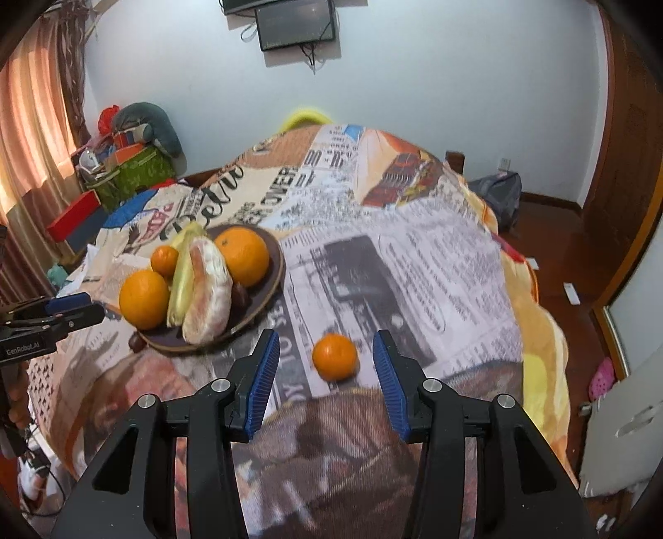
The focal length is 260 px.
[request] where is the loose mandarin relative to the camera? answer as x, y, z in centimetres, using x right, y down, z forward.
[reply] 0.8, 5.8, 17.4
